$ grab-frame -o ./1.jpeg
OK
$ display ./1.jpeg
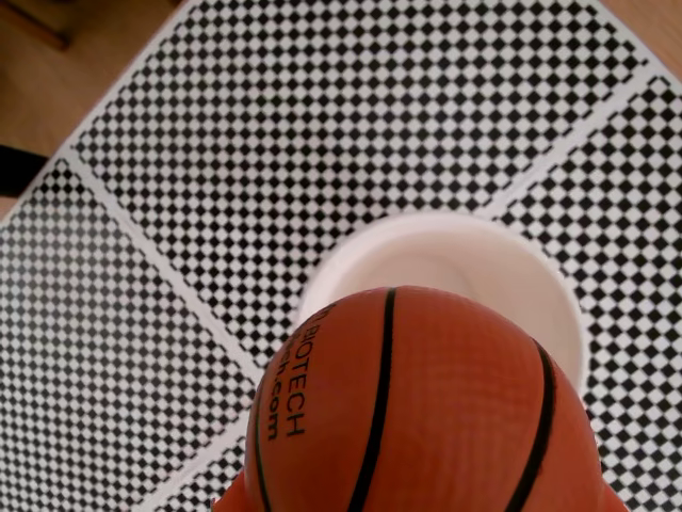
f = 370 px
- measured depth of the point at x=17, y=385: 25.1 cm.
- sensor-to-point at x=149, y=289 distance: 23.1 cm.
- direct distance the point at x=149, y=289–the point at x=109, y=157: 8.3 cm.
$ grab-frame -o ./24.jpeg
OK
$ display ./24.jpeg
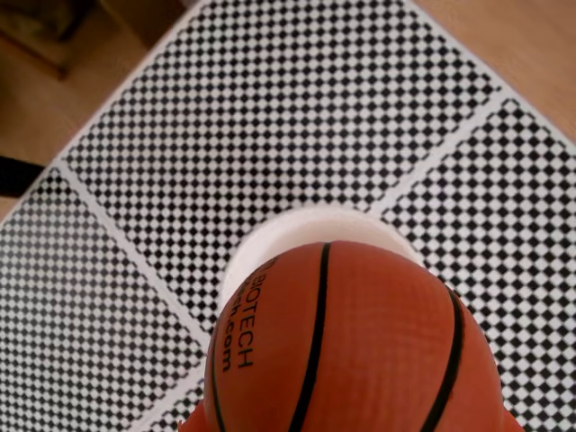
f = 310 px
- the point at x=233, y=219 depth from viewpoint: 22.7 cm.
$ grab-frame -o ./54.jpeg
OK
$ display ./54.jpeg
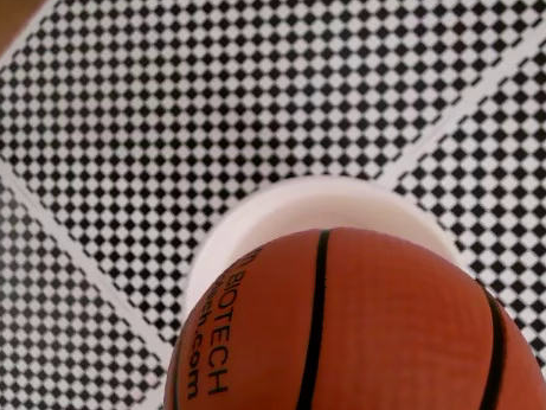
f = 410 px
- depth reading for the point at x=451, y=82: 19.8 cm.
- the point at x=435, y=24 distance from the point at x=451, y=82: 2.9 cm.
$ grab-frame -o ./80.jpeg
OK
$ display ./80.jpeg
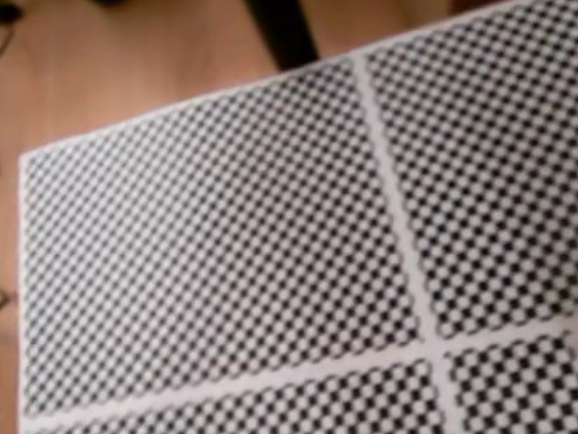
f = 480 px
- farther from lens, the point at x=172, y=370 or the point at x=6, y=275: The point at x=6, y=275.
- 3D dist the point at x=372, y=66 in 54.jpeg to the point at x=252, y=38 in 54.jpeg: 6.3 cm.
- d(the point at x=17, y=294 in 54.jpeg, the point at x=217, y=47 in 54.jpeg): 18.5 cm.
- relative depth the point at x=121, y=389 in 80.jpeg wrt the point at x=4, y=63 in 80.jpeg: -85.5 cm.
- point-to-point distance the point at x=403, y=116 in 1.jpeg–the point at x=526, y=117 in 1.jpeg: 6.1 cm.
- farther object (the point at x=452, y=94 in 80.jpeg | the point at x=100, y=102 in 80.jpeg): The point at x=100, y=102 in 80.jpeg.
